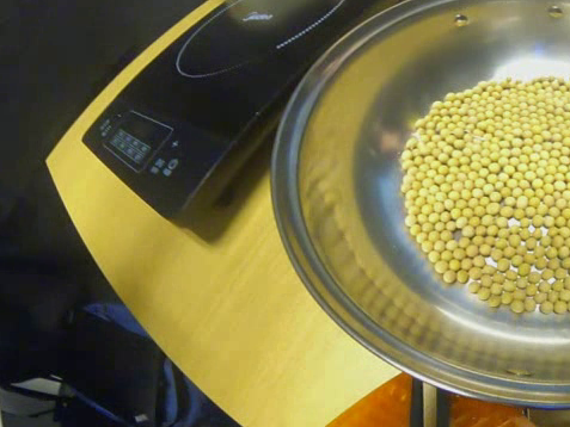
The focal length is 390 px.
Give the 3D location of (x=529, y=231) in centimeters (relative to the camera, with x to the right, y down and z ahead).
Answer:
(11.4, 1.0, 15.3)

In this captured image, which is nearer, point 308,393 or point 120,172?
point 308,393

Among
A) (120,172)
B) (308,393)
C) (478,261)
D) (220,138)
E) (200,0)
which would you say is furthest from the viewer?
(200,0)

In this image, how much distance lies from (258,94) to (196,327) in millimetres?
189

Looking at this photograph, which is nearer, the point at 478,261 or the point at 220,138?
the point at 478,261

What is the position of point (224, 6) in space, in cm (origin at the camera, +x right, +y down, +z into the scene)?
(-10.4, -29.3, 42.7)

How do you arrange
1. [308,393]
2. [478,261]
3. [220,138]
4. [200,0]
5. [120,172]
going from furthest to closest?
[200,0] → [120,172] → [220,138] → [308,393] → [478,261]

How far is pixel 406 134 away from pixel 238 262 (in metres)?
0.144

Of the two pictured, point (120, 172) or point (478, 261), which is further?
point (120, 172)

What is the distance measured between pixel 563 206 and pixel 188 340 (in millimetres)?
249

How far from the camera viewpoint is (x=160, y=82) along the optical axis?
36.9 centimetres

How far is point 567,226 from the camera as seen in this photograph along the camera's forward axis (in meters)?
0.144

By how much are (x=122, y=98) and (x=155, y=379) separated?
2.007 ft

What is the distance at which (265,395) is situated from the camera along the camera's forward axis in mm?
203

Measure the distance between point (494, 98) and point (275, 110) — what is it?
148 millimetres

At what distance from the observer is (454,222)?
6.91 inches

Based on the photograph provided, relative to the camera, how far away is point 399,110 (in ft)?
0.690

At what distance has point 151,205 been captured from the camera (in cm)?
27.3

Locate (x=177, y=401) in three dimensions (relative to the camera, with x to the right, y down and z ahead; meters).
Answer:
(-0.270, 0.439, 0.718)

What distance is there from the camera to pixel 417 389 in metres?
0.110

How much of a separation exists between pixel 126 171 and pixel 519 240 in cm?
30.1

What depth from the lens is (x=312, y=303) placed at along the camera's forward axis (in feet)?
0.712

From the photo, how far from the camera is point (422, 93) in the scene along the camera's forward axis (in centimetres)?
21.1
